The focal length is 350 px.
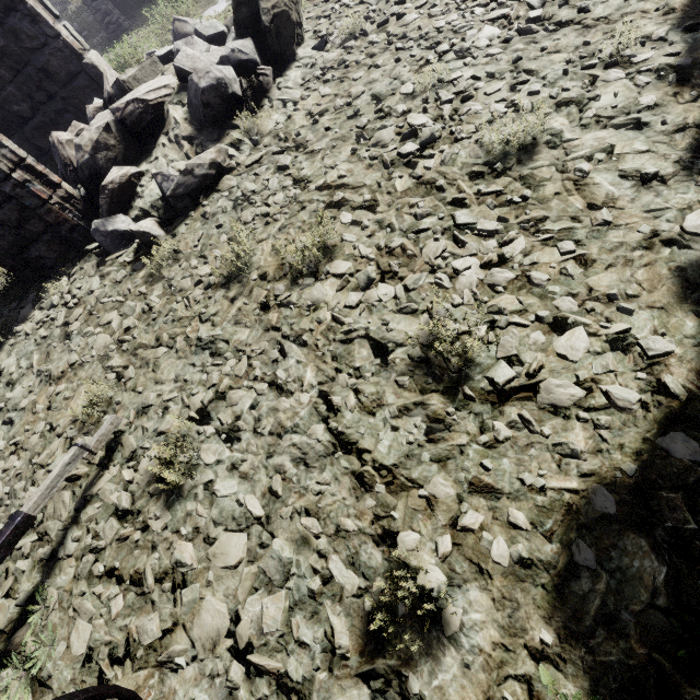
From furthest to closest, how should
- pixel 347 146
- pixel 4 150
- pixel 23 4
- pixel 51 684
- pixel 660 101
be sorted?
pixel 23 4 → pixel 4 150 → pixel 347 146 → pixel 660 101 → pixel 51 684

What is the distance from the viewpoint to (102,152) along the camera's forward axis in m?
3.98

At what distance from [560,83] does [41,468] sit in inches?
200

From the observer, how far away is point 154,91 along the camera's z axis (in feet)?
13.3

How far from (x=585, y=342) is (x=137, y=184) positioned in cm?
461

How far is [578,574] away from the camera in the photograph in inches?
55.3

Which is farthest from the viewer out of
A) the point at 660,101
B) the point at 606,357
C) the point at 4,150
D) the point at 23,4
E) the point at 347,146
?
the point at 23,4

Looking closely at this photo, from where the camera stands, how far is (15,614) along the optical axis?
2305mm

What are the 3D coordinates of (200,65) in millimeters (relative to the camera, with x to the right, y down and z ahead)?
(-1765, -3368, 4137)

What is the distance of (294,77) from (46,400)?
444 cm

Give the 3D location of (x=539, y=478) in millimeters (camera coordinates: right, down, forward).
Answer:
(862, 584, 1590)

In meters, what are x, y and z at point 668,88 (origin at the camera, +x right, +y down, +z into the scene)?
(2.07, -1.70, 2.28)

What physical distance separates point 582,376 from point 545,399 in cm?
21

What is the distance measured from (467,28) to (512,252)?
293cm

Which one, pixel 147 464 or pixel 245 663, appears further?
pixel 147 464

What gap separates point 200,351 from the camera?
109 inches

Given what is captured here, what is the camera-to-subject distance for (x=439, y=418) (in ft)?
6.15

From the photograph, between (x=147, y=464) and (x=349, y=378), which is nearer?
(x=349, y=378)

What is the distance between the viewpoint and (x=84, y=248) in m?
4.13

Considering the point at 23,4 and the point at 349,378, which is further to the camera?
the point at 23,4

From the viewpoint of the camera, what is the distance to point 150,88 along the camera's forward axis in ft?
13.3

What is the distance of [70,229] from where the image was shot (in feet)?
13.4

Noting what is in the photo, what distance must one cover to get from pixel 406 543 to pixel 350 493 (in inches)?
14.5
